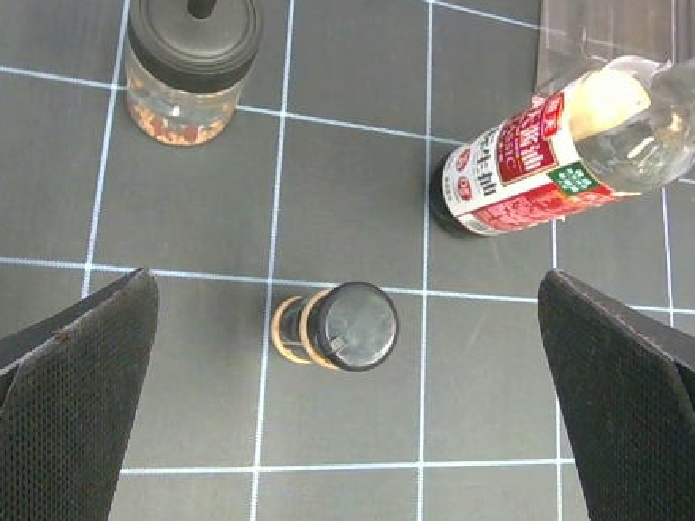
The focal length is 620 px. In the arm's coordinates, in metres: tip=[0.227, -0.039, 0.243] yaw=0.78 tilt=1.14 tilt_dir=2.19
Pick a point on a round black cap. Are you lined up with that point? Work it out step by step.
Round black cap: at (195, 7)
Spot straight below the gripper: (218, 327)
Gap right in the image ≈ -0.033 m
Gap up in the image ≈ 0.131 m
Image right, in the arm's axes = (cos(yaw), sin(yaw)) = (cos(0.78), sin(0.78)) = (0.711, 0.703)
Image up, in the arm's axes = (-sin(yaw), cos(yaw)) = (-0.703, 0.711)
Move = gap right × image right + gap up × image up = -0.033 × (0.711, 0.703) + 0.131 × (-0.703, 0.711) = (-0.116, 0.070) m
New position = tip + move = (0.227, -0.039) + (-0.116, 0.070) = (0.111, 0.031) m
Length of the move = √((-0.116)² + 0.070²) = 0.135 m
Lined up (within 0.02 m)? 0.135 ≥ 0.02, so no
